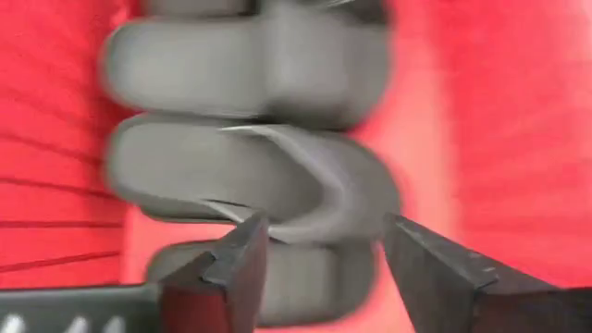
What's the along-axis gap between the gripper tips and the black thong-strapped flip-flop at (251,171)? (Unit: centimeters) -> Approx. 16.6 cm
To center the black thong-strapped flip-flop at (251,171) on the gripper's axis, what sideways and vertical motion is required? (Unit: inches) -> 2.2 in left and 1.6 in down
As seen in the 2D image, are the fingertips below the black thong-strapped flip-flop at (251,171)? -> Yes
